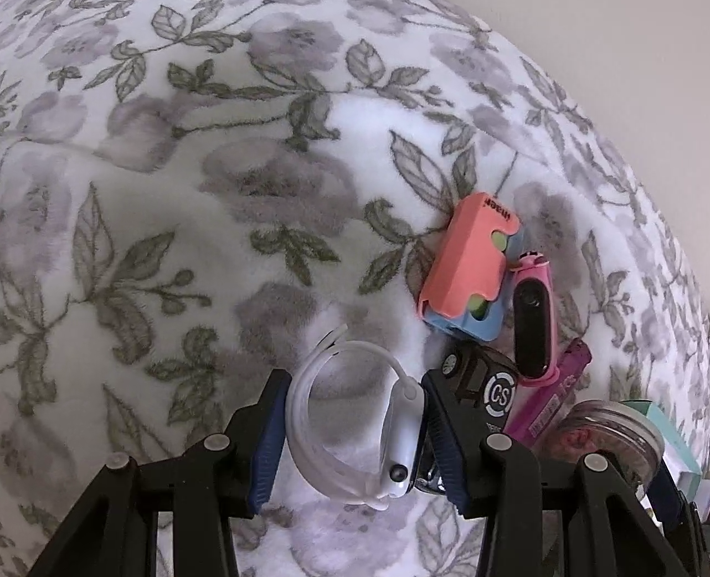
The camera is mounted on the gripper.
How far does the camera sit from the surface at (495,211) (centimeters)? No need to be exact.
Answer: ~16 cm.
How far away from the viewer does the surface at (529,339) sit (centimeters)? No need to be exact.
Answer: ~13 cm.
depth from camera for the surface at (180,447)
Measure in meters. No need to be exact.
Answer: ~0.12 m.
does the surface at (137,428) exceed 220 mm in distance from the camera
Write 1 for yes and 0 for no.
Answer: 0
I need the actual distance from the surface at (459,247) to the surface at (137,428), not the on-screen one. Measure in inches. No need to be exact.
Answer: ~6 in.
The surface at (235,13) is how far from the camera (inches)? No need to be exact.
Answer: ~7 in.
